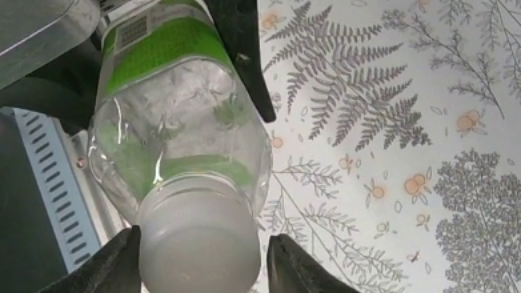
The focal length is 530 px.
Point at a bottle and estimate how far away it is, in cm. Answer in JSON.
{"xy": [179, 143], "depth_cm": 16.0}
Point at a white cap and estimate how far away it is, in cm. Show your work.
Location: (200, 252)
Edges: (140, 246), (257, 240)
Size in the image = sqrt((257 - 140)^2 + (246 - 240)^2) = 117 px
Real size: about 3.0 cm
Depth = focal length * real size / size in the image = 530 * 3.0 / 117 = 13.6 cm
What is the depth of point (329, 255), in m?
0.398
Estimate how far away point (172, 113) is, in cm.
16.3
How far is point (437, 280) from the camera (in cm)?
36.8
